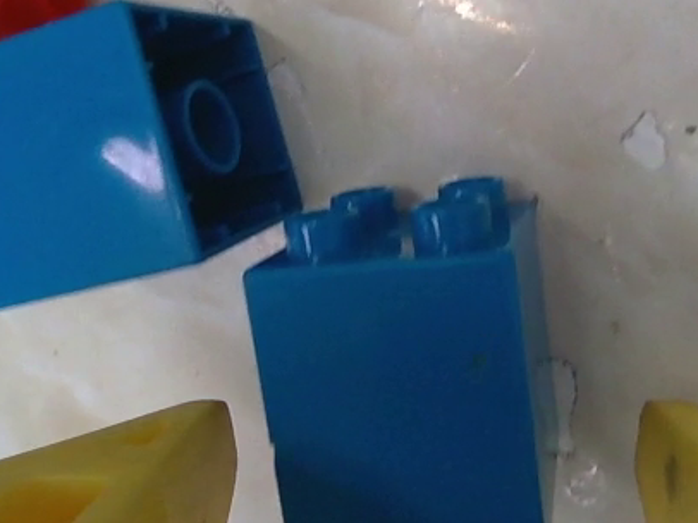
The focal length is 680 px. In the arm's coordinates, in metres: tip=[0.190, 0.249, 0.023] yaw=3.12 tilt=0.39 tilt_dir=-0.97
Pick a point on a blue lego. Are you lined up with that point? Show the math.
Blue lego: pixel (100, 147)
Going straight down, the gripper lands at: (436, 435)
Gap right in the image ≈ -0.036 m
Gap up in the image ≈ 0.040 m
Image right, in the arm's axes = (cos(yaw), sin(yaw)) = (cos(3.12), sin(3.12)) = (-1.000, 0.022)
Image up, in the arm's axes = (-sin(yaw), cos(yaw)) = (-0.022, -1.000)
Move = gap right × image right + gap up × image up = -0.036 × (-1.000, 0.022) + 0.040 × (-0.022, -1.000) = (0.035, -0.041) m
New position = tip + move = (0.190, 0.249) + (0.035, -0.041) = (0.225, 0.208) m
Distance to move = √(0.035² + (-0.041)²) = 0.054 m
Lined up (within 0.02 m)? 0.054 ≥ 0.02, so no
